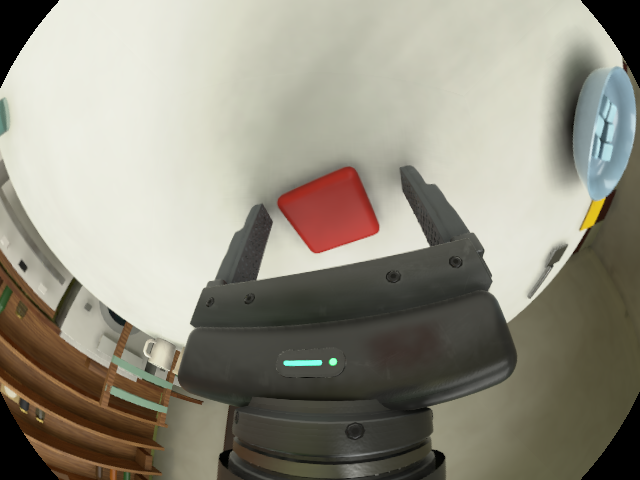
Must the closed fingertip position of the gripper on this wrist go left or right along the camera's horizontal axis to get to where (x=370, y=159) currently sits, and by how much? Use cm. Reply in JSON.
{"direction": "right", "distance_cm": 2.7}

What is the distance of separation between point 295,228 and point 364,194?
0.060 metres

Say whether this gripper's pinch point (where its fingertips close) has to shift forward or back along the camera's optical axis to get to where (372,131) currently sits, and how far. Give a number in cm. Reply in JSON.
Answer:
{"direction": "back", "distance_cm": 2.5}

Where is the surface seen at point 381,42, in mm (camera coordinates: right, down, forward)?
(36, -116, 84)

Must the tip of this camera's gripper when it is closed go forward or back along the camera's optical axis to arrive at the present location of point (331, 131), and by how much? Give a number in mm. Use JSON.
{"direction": "back", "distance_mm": 24}

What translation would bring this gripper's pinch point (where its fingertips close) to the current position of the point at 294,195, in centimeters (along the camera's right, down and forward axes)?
(-2.6, 0.1, -0.2)

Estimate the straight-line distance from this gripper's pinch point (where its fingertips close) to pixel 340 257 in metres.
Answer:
0.078

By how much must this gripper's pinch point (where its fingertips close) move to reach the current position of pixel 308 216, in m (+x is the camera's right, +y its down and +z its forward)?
(-0.017, 0.015, 0.008)

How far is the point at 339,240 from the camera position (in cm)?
17.5

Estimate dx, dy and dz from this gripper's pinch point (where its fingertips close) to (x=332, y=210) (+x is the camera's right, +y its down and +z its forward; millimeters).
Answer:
(1, 11, 4)

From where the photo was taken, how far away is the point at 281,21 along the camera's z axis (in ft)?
0.249

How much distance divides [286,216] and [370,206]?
6.4 centimetres

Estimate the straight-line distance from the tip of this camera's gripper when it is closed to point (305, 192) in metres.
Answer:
0.019

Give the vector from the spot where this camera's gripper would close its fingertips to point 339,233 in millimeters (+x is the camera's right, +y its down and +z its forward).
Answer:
(7, 27, 19)

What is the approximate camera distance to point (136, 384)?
1192mm

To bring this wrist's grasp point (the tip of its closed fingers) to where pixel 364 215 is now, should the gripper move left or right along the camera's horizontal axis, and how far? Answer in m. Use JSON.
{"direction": "right", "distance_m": 0.025}

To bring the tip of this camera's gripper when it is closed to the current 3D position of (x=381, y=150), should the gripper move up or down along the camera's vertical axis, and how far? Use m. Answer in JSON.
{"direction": "up", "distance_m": 0.030}

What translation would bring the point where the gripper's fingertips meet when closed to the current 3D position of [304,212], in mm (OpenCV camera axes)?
(-20, 12, 5)

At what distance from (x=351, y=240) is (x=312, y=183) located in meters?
0.059

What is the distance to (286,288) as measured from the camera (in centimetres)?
7.1
